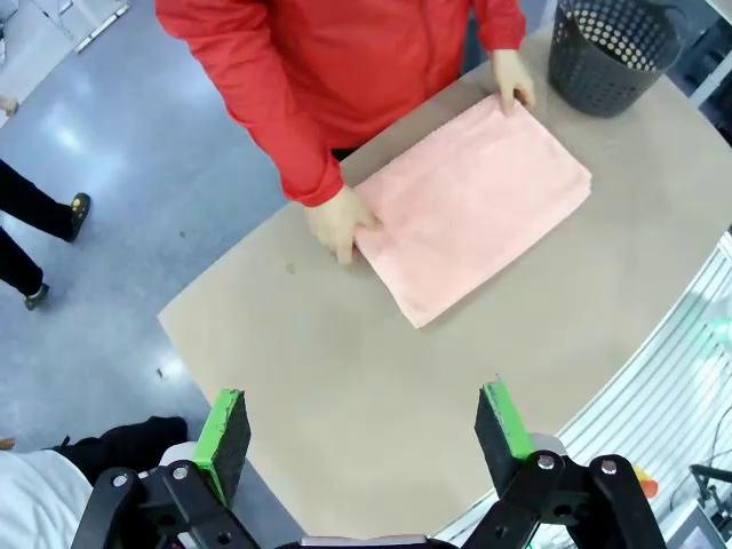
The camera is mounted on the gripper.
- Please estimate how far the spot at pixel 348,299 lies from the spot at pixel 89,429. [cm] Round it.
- ~174 cm
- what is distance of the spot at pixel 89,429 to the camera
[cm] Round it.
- Around 160 cm.
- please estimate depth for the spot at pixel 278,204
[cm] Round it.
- That's 170 cm.
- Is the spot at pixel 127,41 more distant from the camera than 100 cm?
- yes
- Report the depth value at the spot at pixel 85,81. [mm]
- About 2087 mm.
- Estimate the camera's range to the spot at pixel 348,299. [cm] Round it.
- Close to 68 cm.
